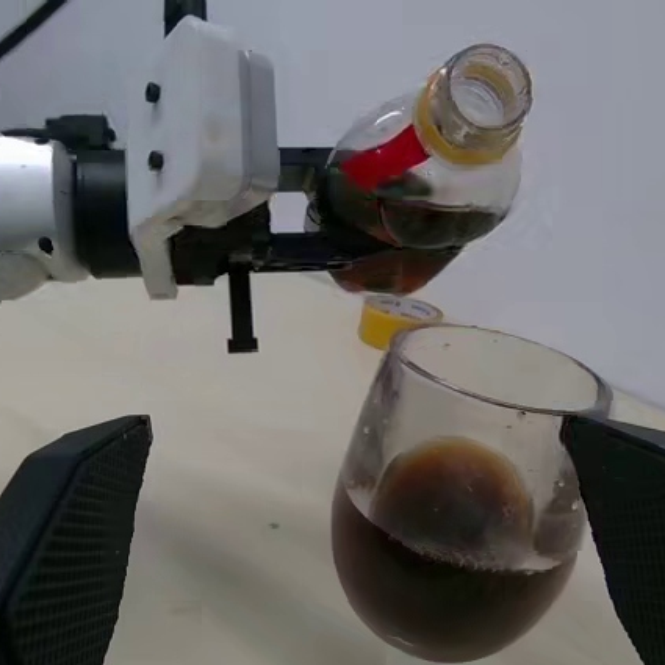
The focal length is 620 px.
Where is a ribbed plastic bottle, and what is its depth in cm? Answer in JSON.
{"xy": [426, 165], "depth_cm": 17.7}
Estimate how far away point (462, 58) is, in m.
0.160
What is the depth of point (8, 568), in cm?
6.0
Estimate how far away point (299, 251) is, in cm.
22.5
